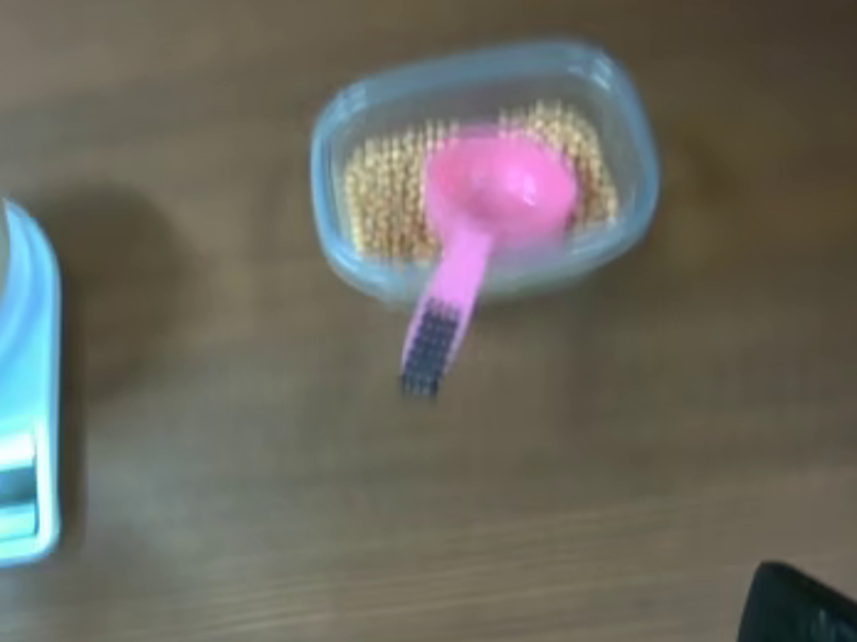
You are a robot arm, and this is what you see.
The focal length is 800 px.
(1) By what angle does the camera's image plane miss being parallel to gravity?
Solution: 67°
